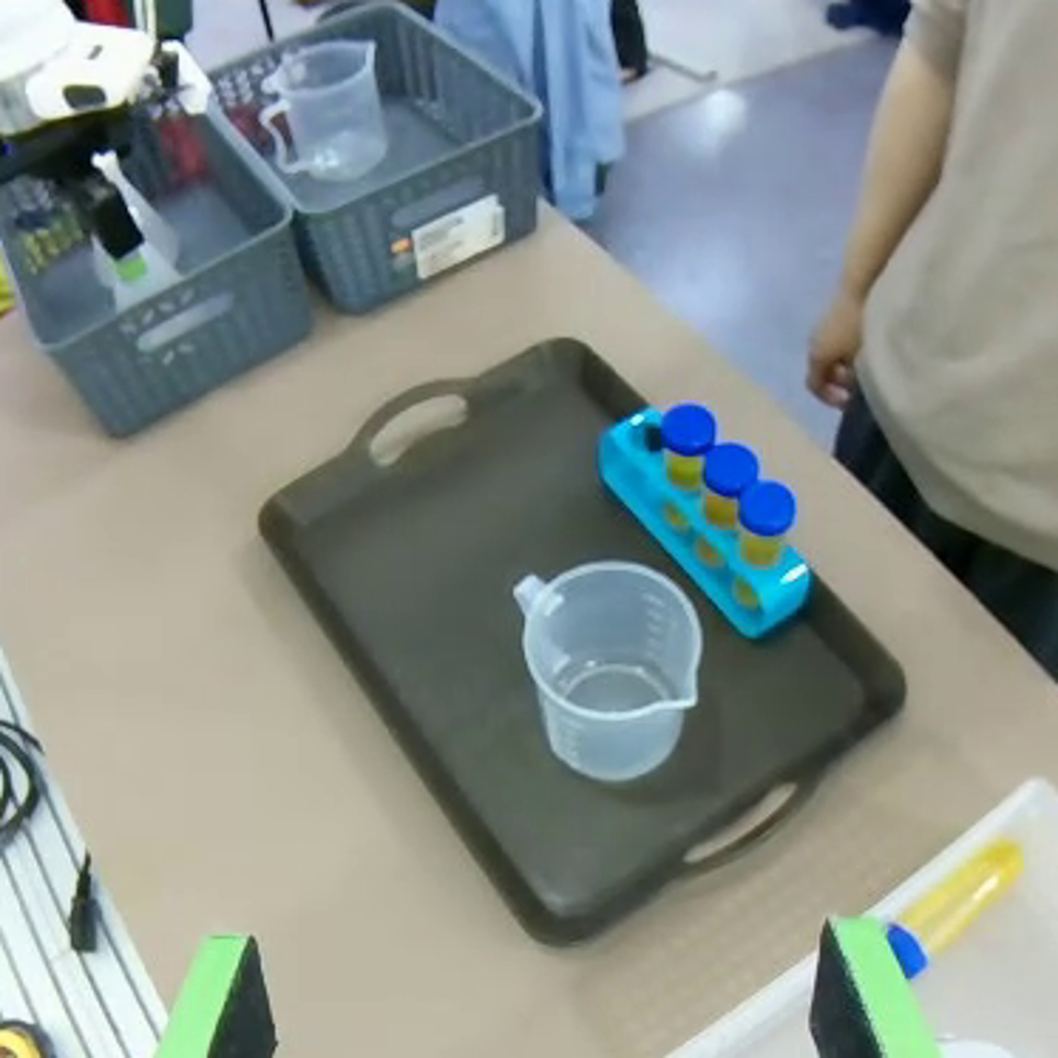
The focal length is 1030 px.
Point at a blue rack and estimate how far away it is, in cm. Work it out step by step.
Location: (633, 480)
Edge pixels: (607, 431), (793, 617)
Apparent span = √((793 - 607)² + (617 - 431)²) = 263 px
Real span ≈ 17.9 cm
Distance from the camera = focal length · real span / apparent span = 1030 · 17.9 / 263 = 70.1 cm
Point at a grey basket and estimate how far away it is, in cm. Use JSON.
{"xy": [370, 211], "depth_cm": 74.9}
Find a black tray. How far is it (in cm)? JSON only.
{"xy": [407, 537], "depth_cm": 73.0}
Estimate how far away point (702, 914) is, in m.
0.595
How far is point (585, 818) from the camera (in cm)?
62.6
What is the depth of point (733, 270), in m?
2.107
